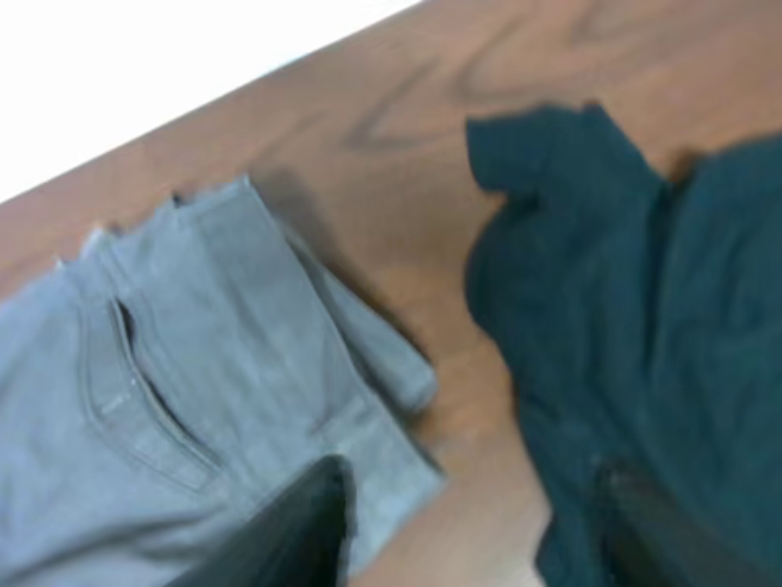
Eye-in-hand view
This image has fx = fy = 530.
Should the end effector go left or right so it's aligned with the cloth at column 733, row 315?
right
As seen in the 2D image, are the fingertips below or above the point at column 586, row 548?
above
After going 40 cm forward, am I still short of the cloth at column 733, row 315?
no
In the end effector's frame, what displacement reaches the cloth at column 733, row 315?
right by 17.5 cm, down by 9.5 cm, forward by 23.9 cm
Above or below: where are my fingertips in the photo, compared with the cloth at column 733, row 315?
below
